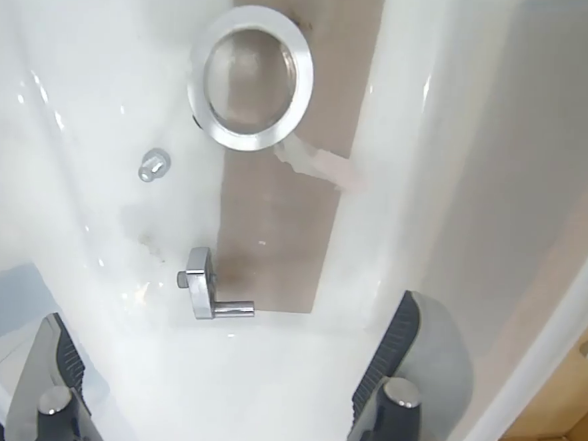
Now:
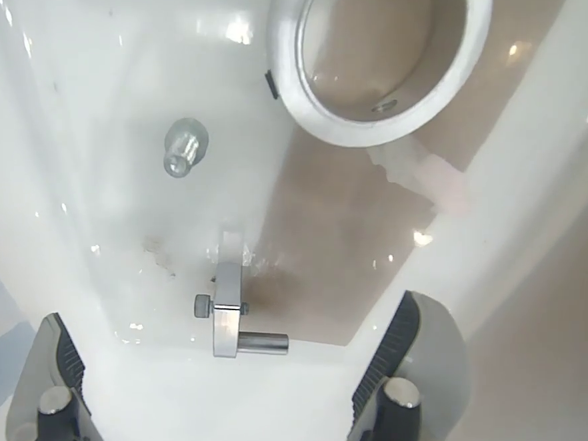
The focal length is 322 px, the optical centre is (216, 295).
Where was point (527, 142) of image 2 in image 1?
[387, 130]
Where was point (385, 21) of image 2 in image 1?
[260, 74]
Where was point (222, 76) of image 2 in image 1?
[171, 121]
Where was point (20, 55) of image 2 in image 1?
[53, 124]
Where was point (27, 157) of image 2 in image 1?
[60, 185]
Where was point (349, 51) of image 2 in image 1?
[243, 94]
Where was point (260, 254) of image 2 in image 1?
[222, 239]
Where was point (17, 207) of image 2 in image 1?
[54, 221]
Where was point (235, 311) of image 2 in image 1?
[202, 276]
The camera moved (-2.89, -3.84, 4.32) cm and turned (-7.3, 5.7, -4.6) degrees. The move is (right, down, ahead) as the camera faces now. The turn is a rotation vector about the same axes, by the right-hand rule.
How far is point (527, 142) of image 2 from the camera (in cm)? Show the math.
Same point in image 1: (387, 130)
Lens distortion: too large to triangulate
Depth by eye ≈ 9.8 cm
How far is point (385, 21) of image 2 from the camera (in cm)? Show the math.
Same point in image 1: (260, 74)
Lens distortion: too large to triangulate
Depth by eye ≈ 7.8 cm
